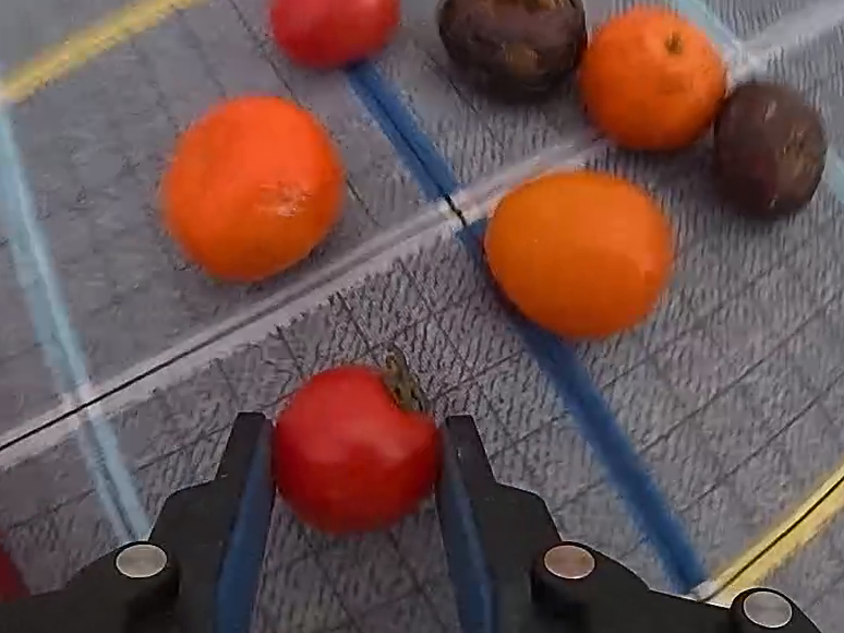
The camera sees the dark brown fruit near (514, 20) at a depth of 155 mm.
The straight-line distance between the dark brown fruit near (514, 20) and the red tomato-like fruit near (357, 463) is 110 mm.
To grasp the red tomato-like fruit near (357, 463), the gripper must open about 29 mm.
